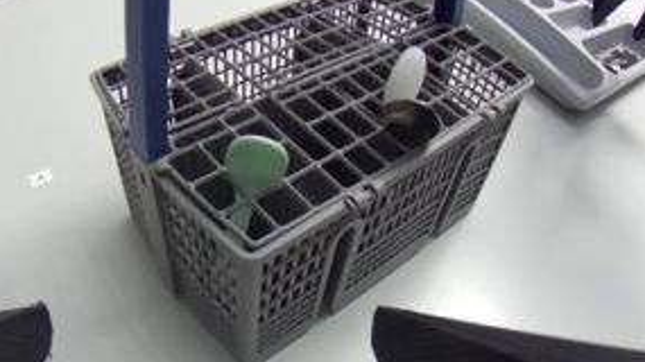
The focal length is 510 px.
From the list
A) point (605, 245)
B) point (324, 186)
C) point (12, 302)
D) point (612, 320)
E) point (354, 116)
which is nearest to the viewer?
point (324, 186)

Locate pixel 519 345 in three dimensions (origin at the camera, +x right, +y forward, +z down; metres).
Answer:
(0.034, 0.078, 0.026)

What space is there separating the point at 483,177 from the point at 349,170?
6.34 inches

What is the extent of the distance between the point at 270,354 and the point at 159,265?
8.4 centimetres

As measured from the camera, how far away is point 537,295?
1.090 feet

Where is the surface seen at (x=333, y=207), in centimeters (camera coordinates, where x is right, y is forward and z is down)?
(0.5, 20.5, 1.0)

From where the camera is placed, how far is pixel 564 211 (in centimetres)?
39.0

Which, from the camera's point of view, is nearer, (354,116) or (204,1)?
(354,116)

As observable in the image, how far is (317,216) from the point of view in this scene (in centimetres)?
20.1

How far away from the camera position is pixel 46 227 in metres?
0.318

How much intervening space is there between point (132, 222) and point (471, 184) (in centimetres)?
23.0

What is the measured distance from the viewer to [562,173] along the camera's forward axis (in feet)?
1.384

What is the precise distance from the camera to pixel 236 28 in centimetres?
29.5

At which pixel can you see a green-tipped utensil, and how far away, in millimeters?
[256,166], 194 millimeters

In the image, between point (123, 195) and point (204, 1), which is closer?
point (123, 195)

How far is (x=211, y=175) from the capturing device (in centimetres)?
20.3

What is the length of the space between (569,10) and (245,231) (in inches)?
22.45

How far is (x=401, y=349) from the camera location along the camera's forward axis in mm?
108
